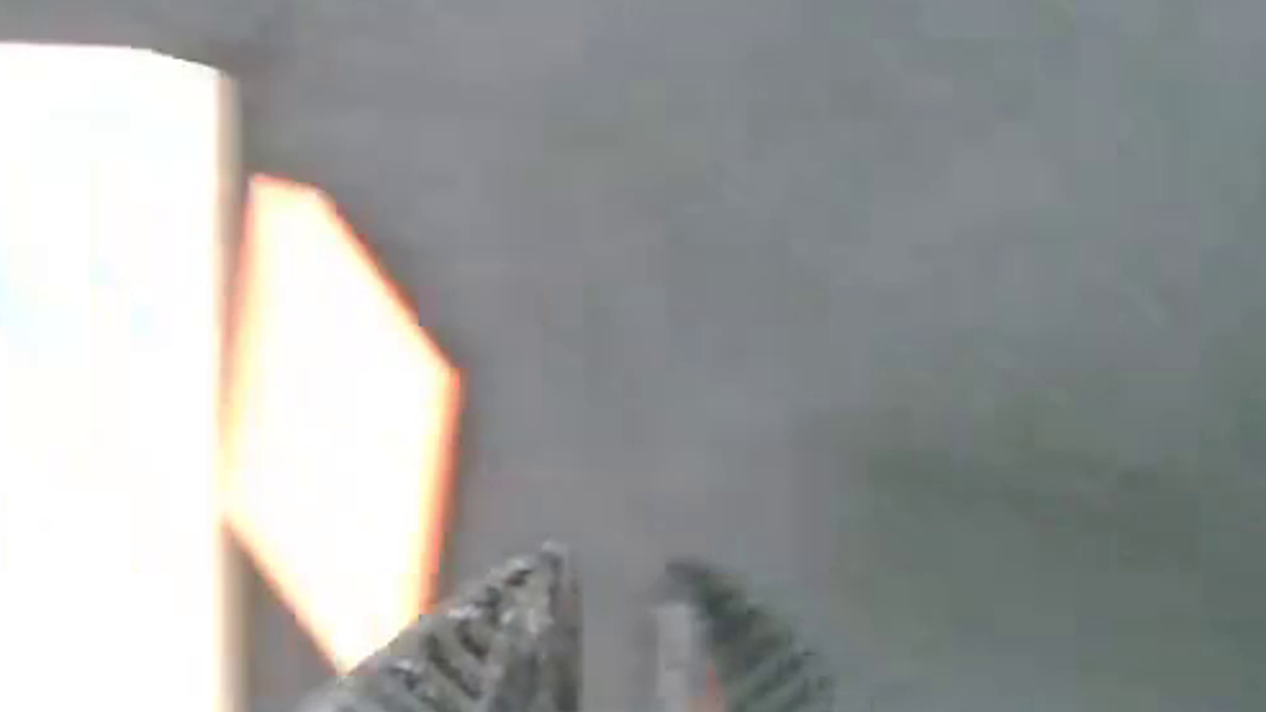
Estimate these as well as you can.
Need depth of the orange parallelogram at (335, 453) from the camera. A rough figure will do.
18 cm
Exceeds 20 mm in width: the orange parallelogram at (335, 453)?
yep
